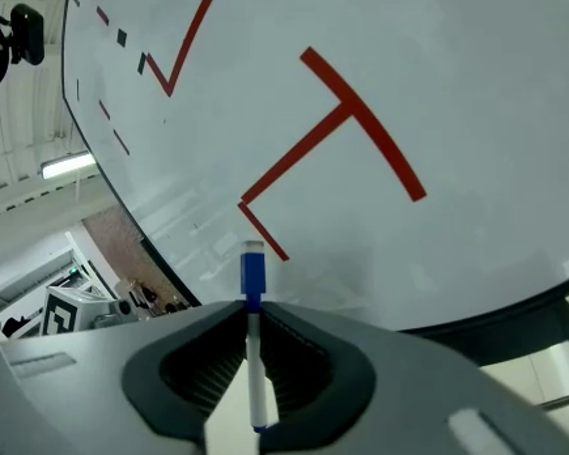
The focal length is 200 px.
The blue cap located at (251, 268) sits 12.4 cm from the camera.
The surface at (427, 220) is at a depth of 12.8 cm.
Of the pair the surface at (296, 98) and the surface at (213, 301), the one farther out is the surface at (213, 301).
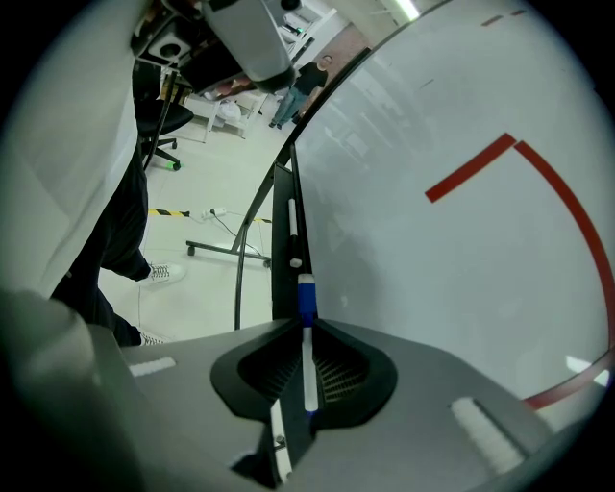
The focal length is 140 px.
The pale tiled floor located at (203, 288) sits 75.5 cm from the camera.
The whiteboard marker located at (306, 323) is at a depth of 10.8 cm.
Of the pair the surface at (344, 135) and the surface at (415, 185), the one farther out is the surface at (344, 135).
